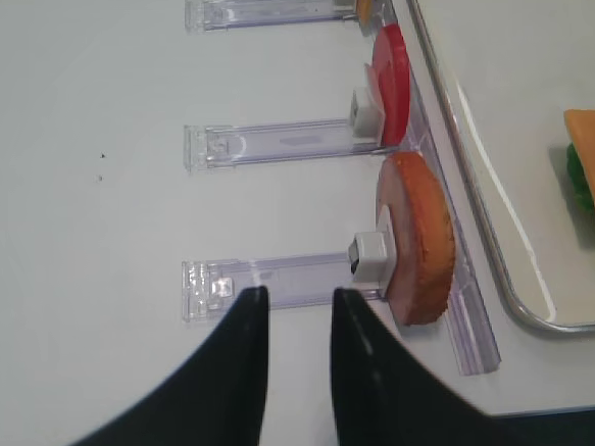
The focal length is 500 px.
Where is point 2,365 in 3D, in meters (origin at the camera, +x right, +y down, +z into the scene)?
(-0.189, 0.091, 0.330)

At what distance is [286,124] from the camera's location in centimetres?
40.7

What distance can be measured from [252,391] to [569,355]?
285 mm

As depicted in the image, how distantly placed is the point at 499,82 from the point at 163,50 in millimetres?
295

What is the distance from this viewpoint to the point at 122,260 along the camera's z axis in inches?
14.06

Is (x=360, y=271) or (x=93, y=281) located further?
(x=93, y=281)

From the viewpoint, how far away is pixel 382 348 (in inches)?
3.53

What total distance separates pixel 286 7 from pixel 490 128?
227 millimetres

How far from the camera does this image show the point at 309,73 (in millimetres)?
434

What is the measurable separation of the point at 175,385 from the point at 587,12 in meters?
0.50

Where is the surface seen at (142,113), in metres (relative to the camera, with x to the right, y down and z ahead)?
(-0.131, -0.092, 0.419)

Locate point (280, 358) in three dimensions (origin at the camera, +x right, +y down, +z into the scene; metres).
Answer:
(-0.011, 0.084, 0.317)

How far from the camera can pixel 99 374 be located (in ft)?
1.06

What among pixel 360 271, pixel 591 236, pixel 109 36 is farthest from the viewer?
pixel 109 36

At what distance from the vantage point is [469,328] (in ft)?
1.03

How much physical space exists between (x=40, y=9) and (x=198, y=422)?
534mm

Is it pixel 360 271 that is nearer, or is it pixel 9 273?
pixel 360 271

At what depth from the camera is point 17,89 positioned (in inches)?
17.18

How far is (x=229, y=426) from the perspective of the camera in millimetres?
68

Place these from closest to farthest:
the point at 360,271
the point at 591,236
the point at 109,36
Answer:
the point at 360,271
the point at 591,236
the point at 109,36

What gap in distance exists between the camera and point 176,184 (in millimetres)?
384

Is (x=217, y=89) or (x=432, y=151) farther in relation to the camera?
(x=217, y=89)

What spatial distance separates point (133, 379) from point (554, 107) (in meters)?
0.36
